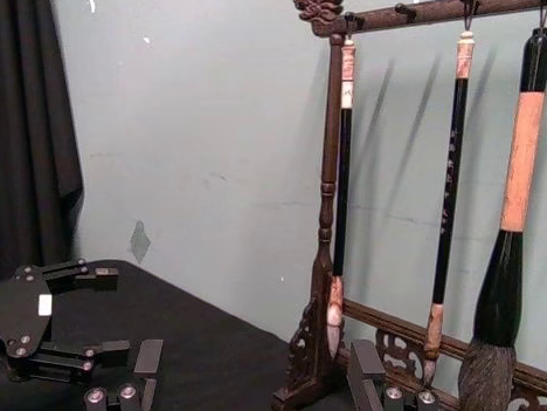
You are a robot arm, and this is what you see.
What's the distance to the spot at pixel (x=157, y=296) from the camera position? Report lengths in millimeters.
Approx. 665 mm.
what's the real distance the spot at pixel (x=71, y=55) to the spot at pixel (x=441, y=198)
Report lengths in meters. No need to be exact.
Approx. 0.78 m.
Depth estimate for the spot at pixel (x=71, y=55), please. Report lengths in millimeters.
Approx. 881 mm.
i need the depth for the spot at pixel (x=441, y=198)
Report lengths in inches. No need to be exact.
Approx. 16 in.
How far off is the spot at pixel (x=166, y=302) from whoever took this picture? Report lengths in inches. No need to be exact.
Approx. 25 in.
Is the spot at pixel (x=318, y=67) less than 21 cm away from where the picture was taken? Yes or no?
No.
